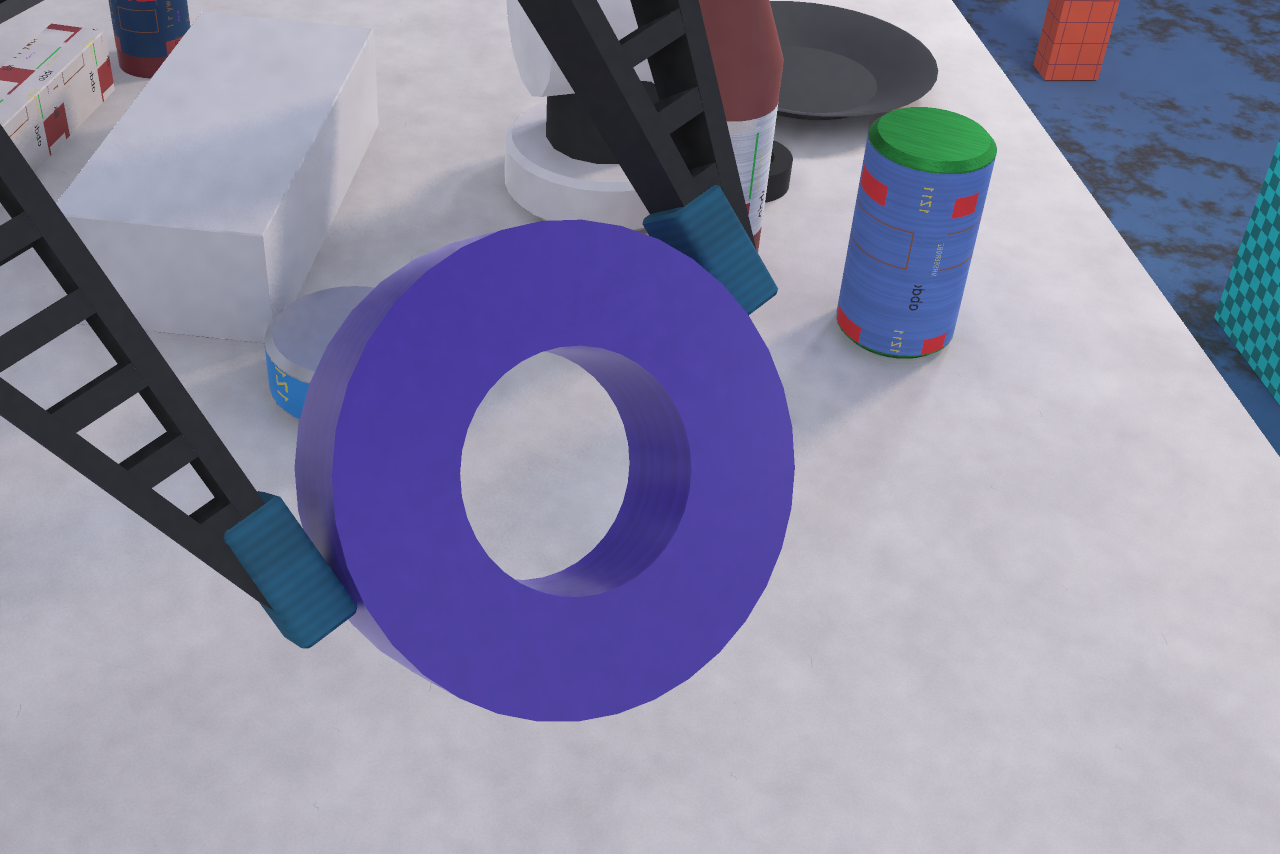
Question: Along the viewing direction, how far away is point column 318, row 110? [inches]
Answer: 34.1

Question: Along the viewing direction, how far away is the box at column 228, row 172? [inches]
Answer: 31.7

Question: Along the viewing direction, how far away is the can at column 914, row 230? [inches]
Answer: 30.5

Question: Along the viewing direction, how far away is point column 602, row 1? [inches]
Answer: 32.8

